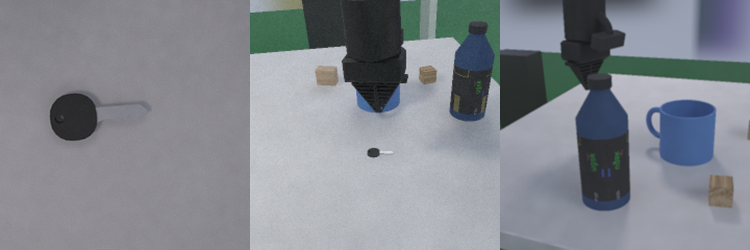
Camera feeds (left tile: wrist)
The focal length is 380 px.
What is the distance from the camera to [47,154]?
176mm

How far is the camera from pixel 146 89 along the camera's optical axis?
0.172 meters

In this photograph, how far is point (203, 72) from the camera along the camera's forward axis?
0.171 m

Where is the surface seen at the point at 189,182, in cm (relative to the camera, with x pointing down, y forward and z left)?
(2.7, 18.3, -3.0)

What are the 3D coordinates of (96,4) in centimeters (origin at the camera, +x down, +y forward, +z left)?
(-5.1, 16.2, 1.2)

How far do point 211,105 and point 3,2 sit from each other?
101mm

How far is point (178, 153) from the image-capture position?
17.9cm

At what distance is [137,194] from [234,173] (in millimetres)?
47

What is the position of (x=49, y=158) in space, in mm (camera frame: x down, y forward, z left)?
(16, 177, 35)

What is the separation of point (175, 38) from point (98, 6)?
3.6 centimetres

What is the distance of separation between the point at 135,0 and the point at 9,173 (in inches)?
3.80

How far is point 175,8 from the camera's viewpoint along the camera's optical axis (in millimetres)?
164

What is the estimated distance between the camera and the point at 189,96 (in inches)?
6.83

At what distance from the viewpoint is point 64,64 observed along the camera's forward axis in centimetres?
16.7

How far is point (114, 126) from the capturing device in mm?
175

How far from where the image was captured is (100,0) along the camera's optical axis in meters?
0.162
